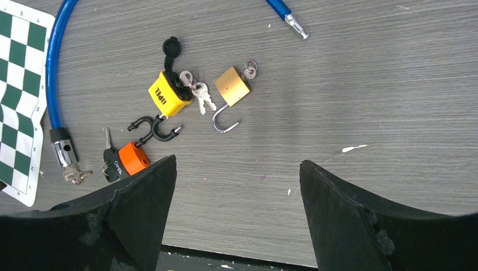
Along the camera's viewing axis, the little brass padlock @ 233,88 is 11 inches out.
